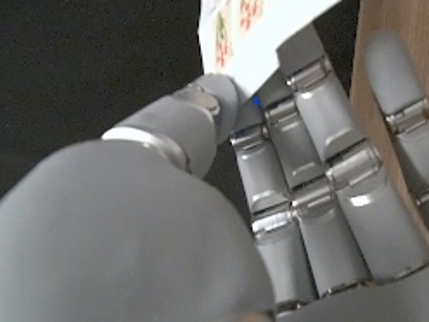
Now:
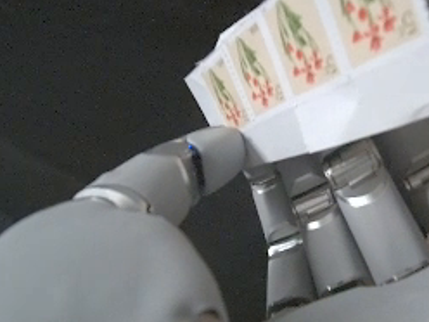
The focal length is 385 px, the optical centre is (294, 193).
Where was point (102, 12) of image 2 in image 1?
out of view
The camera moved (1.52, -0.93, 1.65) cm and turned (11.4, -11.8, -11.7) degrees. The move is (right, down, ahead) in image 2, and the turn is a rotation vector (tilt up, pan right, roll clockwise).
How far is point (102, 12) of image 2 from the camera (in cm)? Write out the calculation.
Same point in image 1: out of view, so can't triangulate
Depth by eye ~ 71.6 cm
